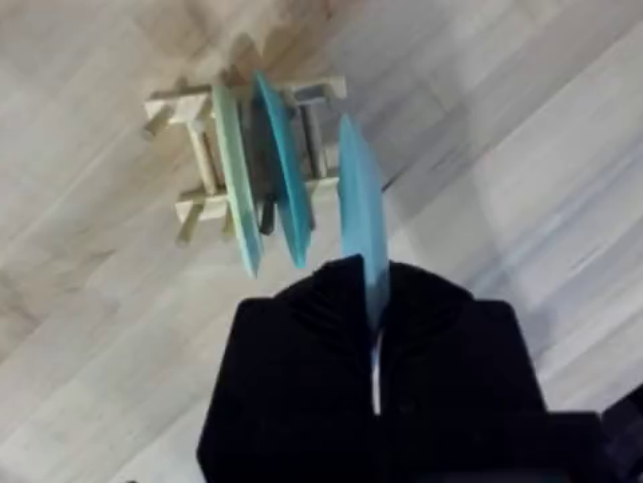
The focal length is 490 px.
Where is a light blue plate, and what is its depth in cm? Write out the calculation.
Position in the image: (286, 167)
Edge pixels: (266, 80), (305, 261)
Span in the image = sqrt((305 - 266)^2 + (261 - 80)^2) = 185 px
Actual span ≈ 9.3 cm
Distance from the camera = focal length * actual span / span in the image = 490 * 9.3 / 185 = 24.6 cm
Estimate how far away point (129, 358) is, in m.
0.392
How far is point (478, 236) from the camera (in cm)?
39.4
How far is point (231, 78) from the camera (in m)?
0.316
